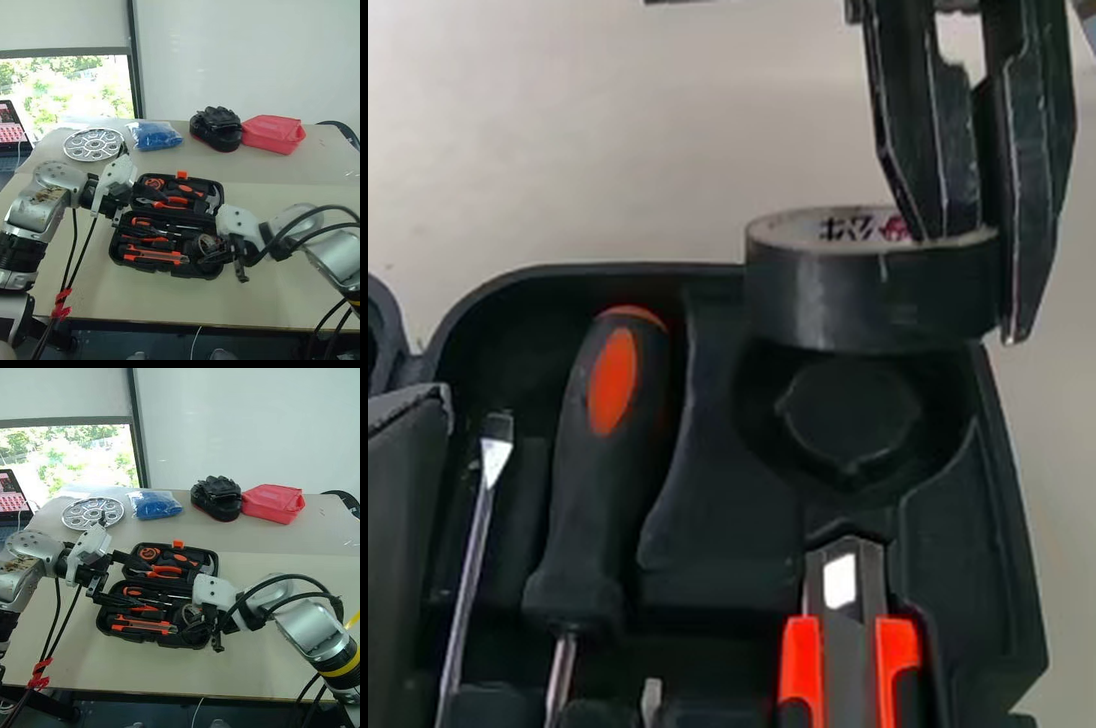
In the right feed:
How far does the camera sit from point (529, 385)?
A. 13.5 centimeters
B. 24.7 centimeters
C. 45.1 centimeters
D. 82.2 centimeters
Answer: B. 24.7 centimeters
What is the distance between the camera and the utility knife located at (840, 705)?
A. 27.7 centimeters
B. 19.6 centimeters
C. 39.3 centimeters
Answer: B. 19.6 centimeters
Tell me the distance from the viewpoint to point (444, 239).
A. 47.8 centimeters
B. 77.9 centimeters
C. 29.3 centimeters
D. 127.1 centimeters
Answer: C. 29.3 centimeters
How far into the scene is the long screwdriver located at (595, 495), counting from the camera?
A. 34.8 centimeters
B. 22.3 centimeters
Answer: B. 22.3 centimeters
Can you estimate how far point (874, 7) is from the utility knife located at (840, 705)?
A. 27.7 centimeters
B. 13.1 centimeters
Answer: B. 13.1 centimeters
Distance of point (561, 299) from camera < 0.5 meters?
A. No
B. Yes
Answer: B. Yes
